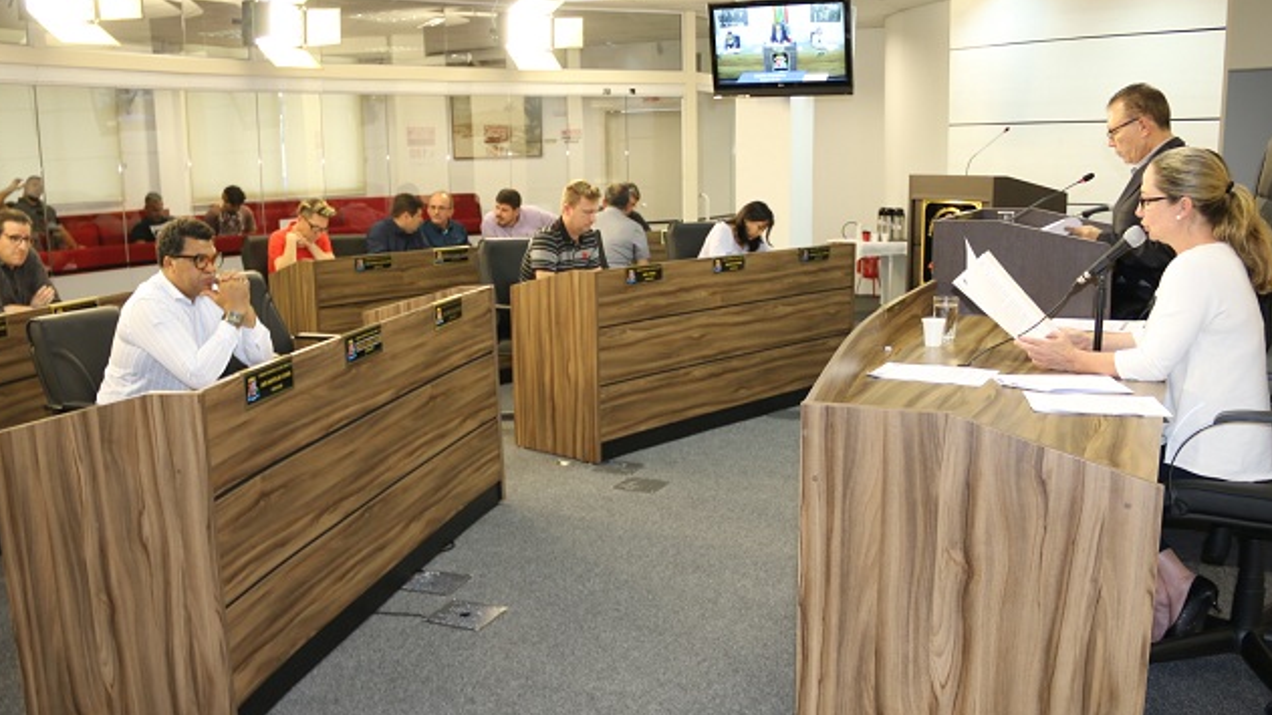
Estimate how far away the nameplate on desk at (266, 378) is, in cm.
354.1
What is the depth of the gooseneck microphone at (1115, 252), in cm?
309.2
